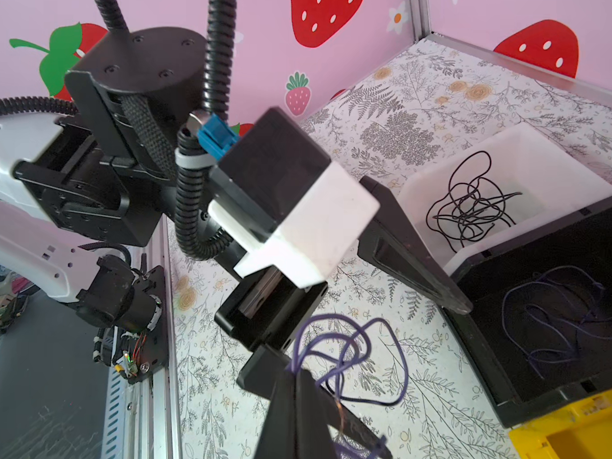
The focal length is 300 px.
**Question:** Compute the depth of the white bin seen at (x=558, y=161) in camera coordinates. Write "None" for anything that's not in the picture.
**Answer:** 323 mm

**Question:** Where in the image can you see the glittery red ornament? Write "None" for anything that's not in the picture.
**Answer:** None

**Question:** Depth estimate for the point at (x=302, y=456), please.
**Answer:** 65 mm

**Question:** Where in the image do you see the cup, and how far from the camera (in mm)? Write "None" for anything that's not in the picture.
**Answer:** None

